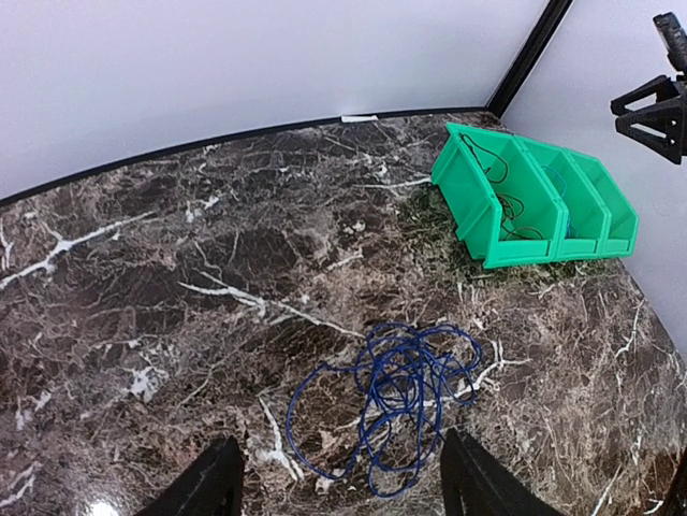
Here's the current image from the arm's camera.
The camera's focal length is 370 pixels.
Prompt: Does pushing the gripper 0.7 meters ahead make its fingertips undershoot the green plastic bin at column 538, row 244? (Y/N)
Response: N.

Prompt: Which way does the green three-compartment bin at column 530, row 201 need to move, left or right, to be horizontally centred in the photo?
Response: left

Prompt: On which side of the green plastic bin at column 538, row 244 does the gripper appear in the picture, right or left?
Response: left

